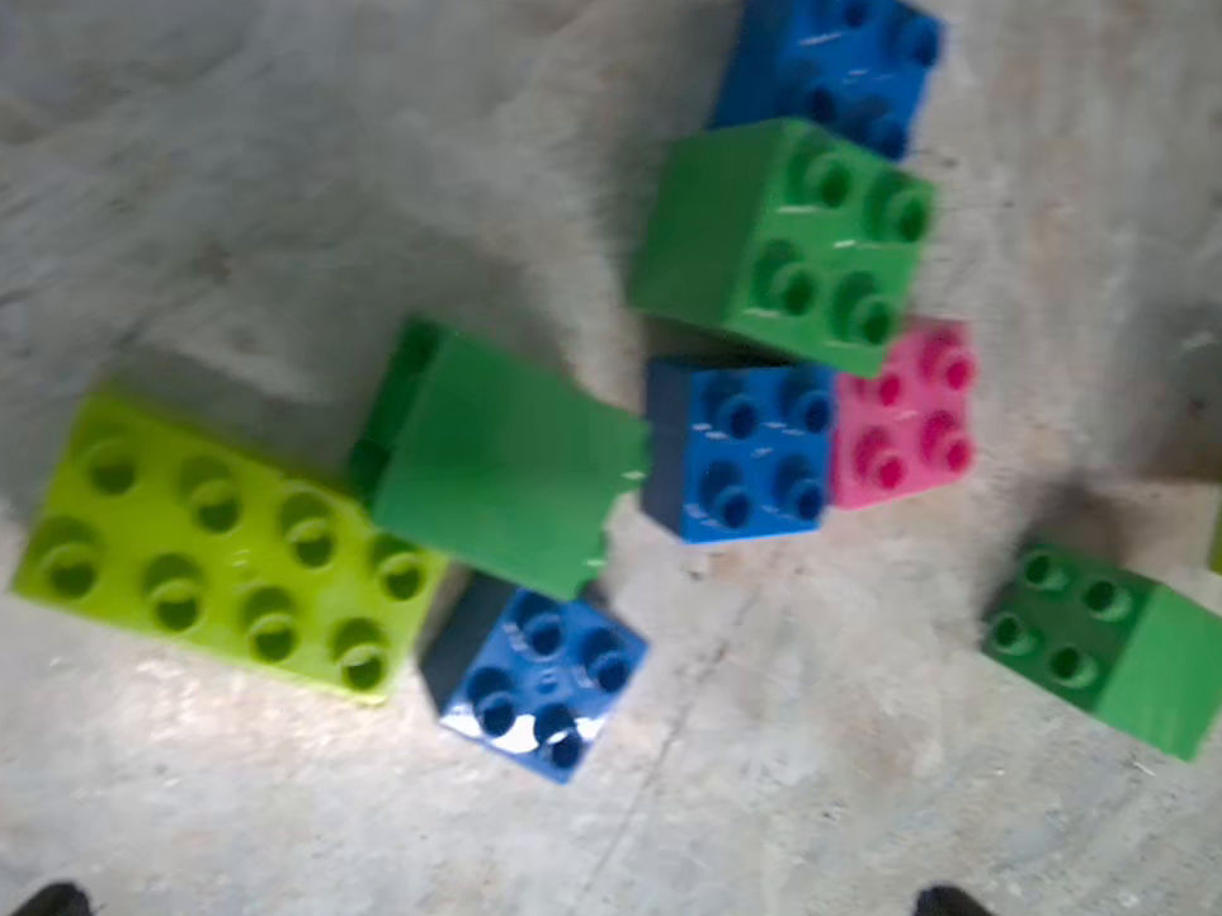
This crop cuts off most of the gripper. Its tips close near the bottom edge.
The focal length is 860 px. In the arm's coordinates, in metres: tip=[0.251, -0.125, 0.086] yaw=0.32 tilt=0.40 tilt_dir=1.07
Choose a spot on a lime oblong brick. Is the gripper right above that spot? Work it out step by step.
Lime oblong brick: pixel (222, 549)
Where the gripper would land: (407, 675)
Gap right in the picture ≈ -0.029 m
Gap up in the picture ≈ 0.023 m
Picture right, in the arm's axes = (cos(yaw), sin(yaw)) = (cos(0.32), sin(0.32)) = (0.949, 0.315)
Picture up, in the arm's axes = (-sin(yaw), cos(yaw)) = (-0.315, 0.949)
Move = gap right × picture right + gap up × picture up = -0.029 × (0.949, 0.315) + 0.023 × (-0.315, 0.949) = (-0.035, 0.013) m
Goal = tip + move = (0.251, -0.125) + (-0.035, 0.013) = (0.216, -0.112) m
Distance to move = √((-0.035)² + 0.013²) = 0.037 m
Lined up (within 0.02 m)? 0.037 ≥ 0.02, so no
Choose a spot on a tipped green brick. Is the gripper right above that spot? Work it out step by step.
Tipped green brick: pixel (496, 468)
Where the gripper would land: (407, 675)
Gap right in the picture ≈ 0.014 m
Gap up in the picture ≈ 0.035 m
Picture right, in the arm's axes = (cos(yaw), sin(yaw)) = (cos(0.32), sin(0.32)) = (0.949, 0.315)
Picture up, in the arm's axes = (-sin(yaw), cos(yaw)) = (-0.315, 0.949)
Move = gap right × picture right + gap up × picture up = 0.014 × (0.949, 0.315) + 0.035 × (-0.315, 0.949) = (0.002, 0.038) m
Goal = tip + move = (0.251, -0.125) + (0.002, 0.038) = (0.253, -0.087) m
Distance to move = √(0.002² + 0.038²) = 0.038 m
Lined up (within 0.02 m)? 0.038 ≥ 0.02, so no
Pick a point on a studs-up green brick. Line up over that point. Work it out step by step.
Studs-up green brick: pixel (787, 246)
Where the gripper would land: (407, 675)
Gap right in the picture ≈ 0.059 m
Gap up in the picture ≈ 0.068 m
Picture right, in the arm's axes = (cos(yaw), sin(yaw)) = (cos(0.32), sin(0.32)) = (0.949, 0.315)
Picture up, in the arm's axes = (-sin(yaw), cos(yaw)) = (-0.315, 0.949)
Move = gap right × picture right + gap up × picture up = 0.059 × (0.949, 0.315) + 0.068 × (-0.315, 0.949) = (0.035, 0.083) m
Goal = tip + move = (0.251, -0.125) + (0.035, 0.083) = (0.286, -0.042) m
Distance to move = √(0.035² + 0.083²) = 0.090 m
Lined up to begin with (within 0.02 m)? 0.090 ≥ 0.02, so no
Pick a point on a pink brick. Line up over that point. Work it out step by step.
Pink brick: pixel (900, 416)
Where the gripper would land: (407, 675)
Gap right in the picture ≈ 0.102 m
Gap up in the picture ≈ 0.036 m
Picture right, in the arm's axes = (cos(yaw), sin(yaw)) = (cos(0.32), sin(0.32)) = (0.949, 0.315)
Picture up, in the arm's axes = (-sin(yaw), cos(yaw)) = (-0.315, 0.949)
Move = gap right × picture right + gap up × picture up = 0.102 × (0.949, 0.315) + 0.036 × (-0.315, 0.949) = (0.085, 0.066) m
Goal = tip + move = (0.251, -0.125) + (0.085, 0.066) = (0.336, -0.059) m
Distance to move = √(0.085² + 0.066²) = 0.108 m
Lined up to begin with (within 0.02 m)? 0.108 ≥ 0.02, so no
